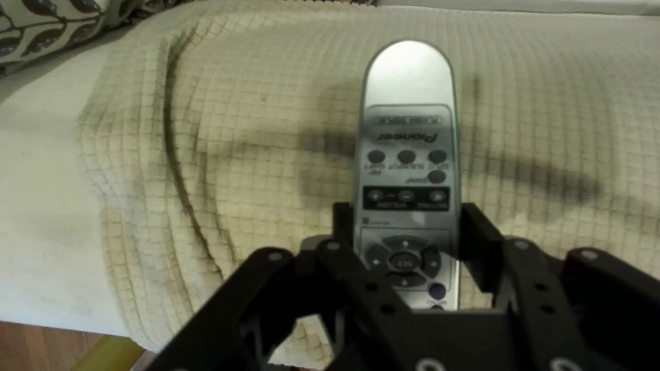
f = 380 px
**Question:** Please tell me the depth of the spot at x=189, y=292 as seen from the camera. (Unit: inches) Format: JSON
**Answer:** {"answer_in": 7.3}

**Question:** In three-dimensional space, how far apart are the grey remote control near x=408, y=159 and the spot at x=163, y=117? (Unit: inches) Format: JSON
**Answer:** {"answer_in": 4.4}

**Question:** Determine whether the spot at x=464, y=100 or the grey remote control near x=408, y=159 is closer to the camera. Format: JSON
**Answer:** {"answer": "grey remote control near x=408, y=159"}

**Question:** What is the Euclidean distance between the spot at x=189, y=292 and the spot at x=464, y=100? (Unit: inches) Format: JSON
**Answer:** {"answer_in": 6.4}

